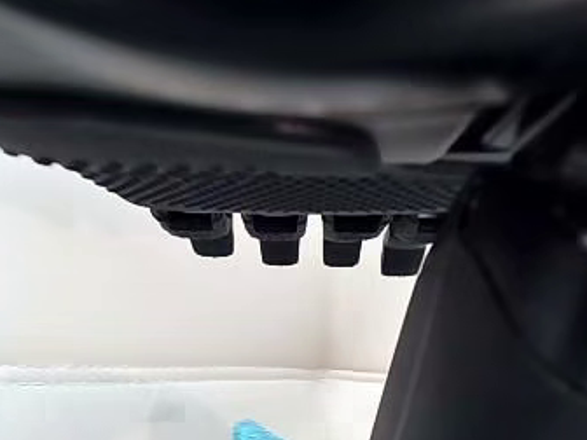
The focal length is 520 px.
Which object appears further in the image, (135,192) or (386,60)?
(135,192)

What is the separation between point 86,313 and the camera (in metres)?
0.230

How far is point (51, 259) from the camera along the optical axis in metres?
0.231

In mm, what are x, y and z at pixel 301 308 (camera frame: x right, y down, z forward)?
(4, 51, 296)

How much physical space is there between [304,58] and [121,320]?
0.687 feet

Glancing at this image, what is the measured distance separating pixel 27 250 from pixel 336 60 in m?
0.216

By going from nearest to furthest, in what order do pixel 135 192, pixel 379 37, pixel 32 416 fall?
1. pixel 379 37
2. pixel 135 192
3. pixel 32 416

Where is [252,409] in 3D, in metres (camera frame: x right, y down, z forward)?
(-0.022, 0.098, 0.259)

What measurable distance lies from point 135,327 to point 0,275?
58mm

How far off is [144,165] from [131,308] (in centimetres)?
18.7

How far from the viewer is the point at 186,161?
0.067m

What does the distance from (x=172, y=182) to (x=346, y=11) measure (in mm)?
35

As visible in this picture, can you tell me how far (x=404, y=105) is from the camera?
0.183 ft

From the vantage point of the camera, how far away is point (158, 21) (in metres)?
0.052

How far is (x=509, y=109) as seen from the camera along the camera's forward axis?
0.174 ft

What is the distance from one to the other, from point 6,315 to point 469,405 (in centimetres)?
22.0

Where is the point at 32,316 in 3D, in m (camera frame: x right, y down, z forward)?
(-0.111, 0.042, 0.222)

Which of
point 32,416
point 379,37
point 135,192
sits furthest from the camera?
point 32,416

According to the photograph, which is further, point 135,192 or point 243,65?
point 135,192

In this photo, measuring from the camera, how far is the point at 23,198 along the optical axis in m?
0.236

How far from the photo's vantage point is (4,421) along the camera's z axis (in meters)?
0.207

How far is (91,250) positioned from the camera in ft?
0.786

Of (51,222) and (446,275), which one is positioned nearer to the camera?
(446,275)
